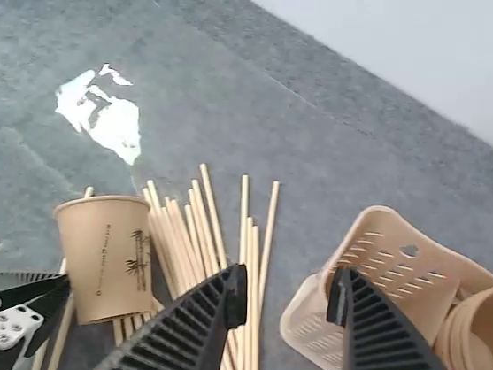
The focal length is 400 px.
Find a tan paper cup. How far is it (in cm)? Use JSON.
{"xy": [103, 229], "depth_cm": 30.2}
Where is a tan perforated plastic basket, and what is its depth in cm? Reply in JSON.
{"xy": [422, 274], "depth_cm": 28.3}
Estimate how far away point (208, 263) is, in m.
0.371
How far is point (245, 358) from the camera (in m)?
0.334
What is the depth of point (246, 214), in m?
0.399
